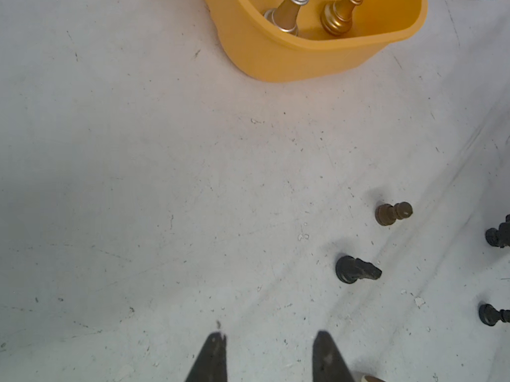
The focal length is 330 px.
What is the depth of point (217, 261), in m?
0.20
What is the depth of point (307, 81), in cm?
27.0
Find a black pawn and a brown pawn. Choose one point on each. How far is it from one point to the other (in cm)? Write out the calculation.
Black pawn: pixel (488, 313), depth ≈ 26.5 cm
Brown pawn: pixel (389, 213), depth ≈ 24.9 cm
Difference across the image ≈ 11.5 cm
Depth difference = 26.5 − 24.9 = 1.6 cm
Distance = √(difference across the image² + depth difference²) = √(11.5² + 1.6²) = 11.6 cm
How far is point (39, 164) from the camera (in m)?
0.18
